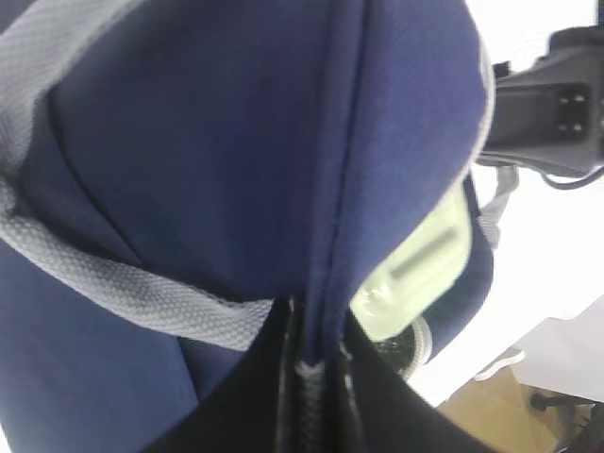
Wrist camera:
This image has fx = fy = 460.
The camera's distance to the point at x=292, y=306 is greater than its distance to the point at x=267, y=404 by 4cm.
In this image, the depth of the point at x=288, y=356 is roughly 9cm.
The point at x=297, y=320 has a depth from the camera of 10cm.
